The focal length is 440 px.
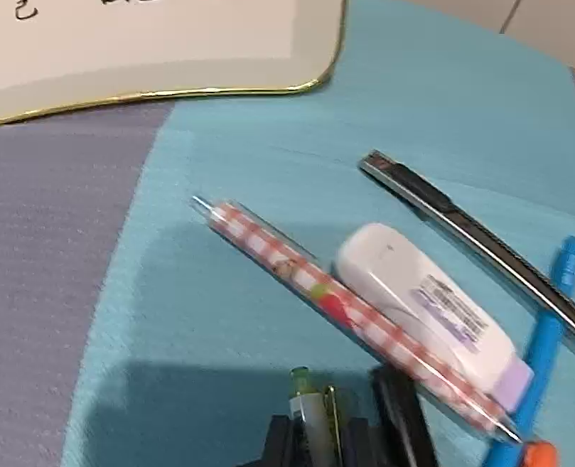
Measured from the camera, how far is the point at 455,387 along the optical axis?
11.8cm

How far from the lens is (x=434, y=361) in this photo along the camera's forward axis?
0.402 feet

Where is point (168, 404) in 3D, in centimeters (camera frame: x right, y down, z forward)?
(-3.7, 5.0, 12.0)

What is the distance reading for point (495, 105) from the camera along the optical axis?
0.226 meters

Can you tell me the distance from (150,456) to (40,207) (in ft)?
0.344

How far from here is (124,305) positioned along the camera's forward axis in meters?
0.136

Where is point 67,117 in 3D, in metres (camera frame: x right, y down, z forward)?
(-0.102, -0.058, 0.181)

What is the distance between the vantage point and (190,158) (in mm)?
173

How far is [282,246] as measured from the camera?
144mm

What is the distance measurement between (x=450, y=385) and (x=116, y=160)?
0.493 ft

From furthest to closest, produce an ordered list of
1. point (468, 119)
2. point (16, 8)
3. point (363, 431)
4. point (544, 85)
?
point (544, 85) > point (468, 119) > point (16, 8) > point (363, 431)

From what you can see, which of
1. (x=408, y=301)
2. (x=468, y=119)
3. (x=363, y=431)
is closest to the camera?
(x=363, y=431)

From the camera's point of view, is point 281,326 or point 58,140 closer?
point 281,326

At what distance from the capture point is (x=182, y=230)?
6.06 inches

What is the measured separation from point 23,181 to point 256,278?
0.110 metres

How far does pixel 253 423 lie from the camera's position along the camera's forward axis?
0.120 metres

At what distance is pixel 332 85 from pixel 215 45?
0.205 feet

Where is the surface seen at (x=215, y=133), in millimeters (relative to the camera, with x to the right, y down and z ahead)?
(-31, -43, 181)

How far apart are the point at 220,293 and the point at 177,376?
3.1 centimetres

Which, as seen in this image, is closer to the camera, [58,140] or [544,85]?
[58,140]

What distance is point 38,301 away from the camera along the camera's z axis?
0.133m

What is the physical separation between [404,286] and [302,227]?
0.046 m
